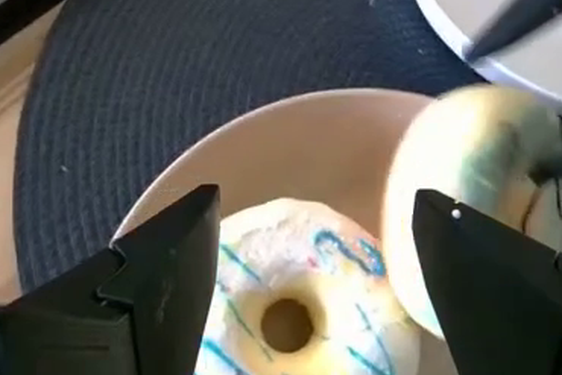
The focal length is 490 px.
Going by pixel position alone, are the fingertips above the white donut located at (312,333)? yes
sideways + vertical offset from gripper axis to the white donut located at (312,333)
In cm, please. left by 0.1, down by 5.4
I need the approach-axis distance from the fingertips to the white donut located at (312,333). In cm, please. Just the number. 2.2
